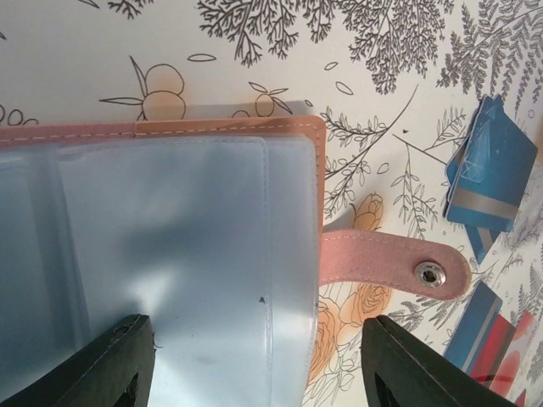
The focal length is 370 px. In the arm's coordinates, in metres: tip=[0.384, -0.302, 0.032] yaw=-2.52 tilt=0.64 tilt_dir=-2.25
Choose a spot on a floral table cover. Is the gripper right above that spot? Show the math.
Floral table cover: at (386, 65)
Going straight down, the gripper lands at: (238, 317)
Offset right in the picture ≈ 0.072 m
Offset up in the picture ≈ 0.070 m
Picture right, in the arm's axes = (cos(yaw), sin(yaw)) = (cos(-2.52), sin(-2.52)) = (-0.813, -0.582)
Picture up, in the arm's axes = (-sin(yaw), cos(yaw)) = (0.582, -0.813)
Move = offset right * picture right + offset up * picture up = 0.072 * (-0.813, -0.582) + 0.070 * (0.582, -0.813) = (-0.018, -0.099) m
Target = tip + move = (0.384, -0.302) + (-0.018, -0.099) = (0.366, -0.401) m
Distance to move = sqrt((-0.018)^2 + (-0.099)^2) = 0.101 m
Lined up (within 0.02 m)? 0.101 >= 0.02, so no
